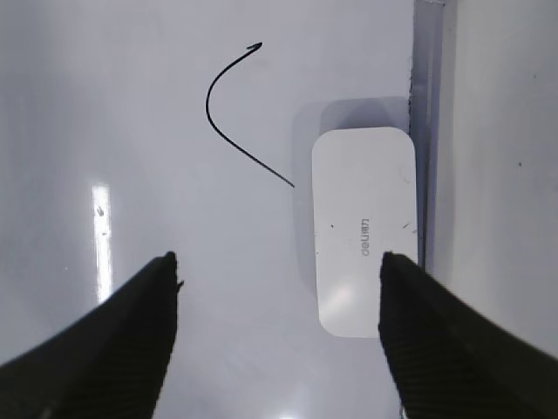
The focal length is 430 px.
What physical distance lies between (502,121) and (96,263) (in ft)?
1.000

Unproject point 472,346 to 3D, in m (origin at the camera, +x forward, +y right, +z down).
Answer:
(0.074, 0.033, 0.026)

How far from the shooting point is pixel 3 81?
0.319 m

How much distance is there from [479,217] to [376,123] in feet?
0.308

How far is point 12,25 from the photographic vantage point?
312 millimetres

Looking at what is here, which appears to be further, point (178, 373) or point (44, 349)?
point (178, 373)

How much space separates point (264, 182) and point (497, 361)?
0.237 meters

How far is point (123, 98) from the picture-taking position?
0.307m

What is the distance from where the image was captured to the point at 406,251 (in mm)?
257

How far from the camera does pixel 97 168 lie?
1.042ft

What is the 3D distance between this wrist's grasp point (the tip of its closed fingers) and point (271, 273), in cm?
19.0

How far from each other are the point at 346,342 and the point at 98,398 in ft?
0.847

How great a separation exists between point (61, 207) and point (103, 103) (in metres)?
0.086

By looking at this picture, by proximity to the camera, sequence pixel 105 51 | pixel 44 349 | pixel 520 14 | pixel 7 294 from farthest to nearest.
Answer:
pixel 7 294 > pixel 105 51 > pixel 520 14 > pixel 44 349

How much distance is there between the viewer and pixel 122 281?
32.7 centimetres

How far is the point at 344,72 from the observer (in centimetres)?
28.3

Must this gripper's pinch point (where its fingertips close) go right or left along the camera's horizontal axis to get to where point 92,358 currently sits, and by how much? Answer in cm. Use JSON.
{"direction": "left", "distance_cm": 3.0}

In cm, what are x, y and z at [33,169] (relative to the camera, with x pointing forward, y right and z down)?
(32.5, -18.6, -1.8)

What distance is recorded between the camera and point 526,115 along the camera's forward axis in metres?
0.275

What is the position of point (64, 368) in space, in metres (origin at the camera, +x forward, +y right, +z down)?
(0.069, -0.035, 0.028)

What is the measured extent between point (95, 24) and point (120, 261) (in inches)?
6.75

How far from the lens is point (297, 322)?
1.019 feet

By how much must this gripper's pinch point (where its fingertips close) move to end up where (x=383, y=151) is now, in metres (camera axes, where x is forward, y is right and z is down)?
(0.136, 0.063, -0.051)

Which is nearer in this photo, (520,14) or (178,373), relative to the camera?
(520,14)

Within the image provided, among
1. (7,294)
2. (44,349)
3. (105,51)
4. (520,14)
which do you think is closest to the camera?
(44,349)

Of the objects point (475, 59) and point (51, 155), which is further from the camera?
point (51, 155)

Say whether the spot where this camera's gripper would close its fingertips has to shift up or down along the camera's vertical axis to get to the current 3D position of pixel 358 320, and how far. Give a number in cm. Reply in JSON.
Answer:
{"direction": "down", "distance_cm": 5.5}
